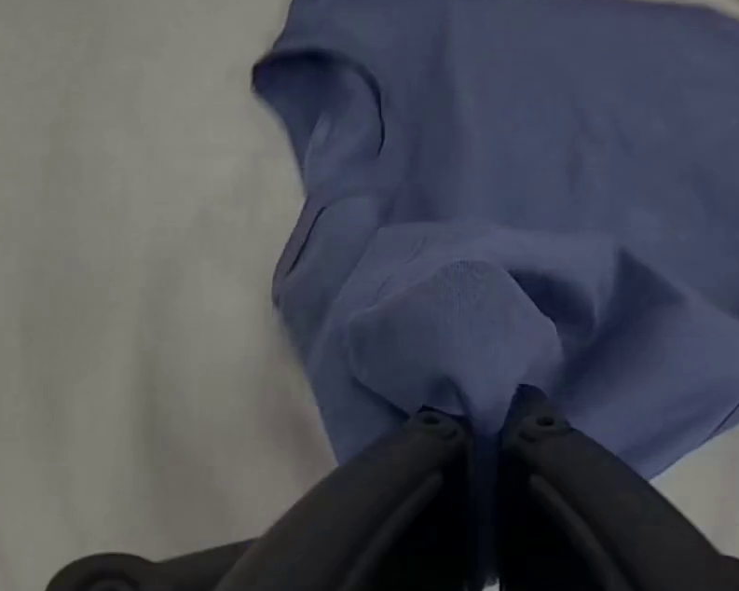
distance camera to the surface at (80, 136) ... 0.308 m.
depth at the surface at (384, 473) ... 0.087 m.
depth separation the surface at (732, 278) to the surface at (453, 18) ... 0.130 m.
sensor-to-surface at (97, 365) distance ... 0.227 m.
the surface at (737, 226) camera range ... 0.247 m.
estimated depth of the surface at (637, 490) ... 0.072 m.
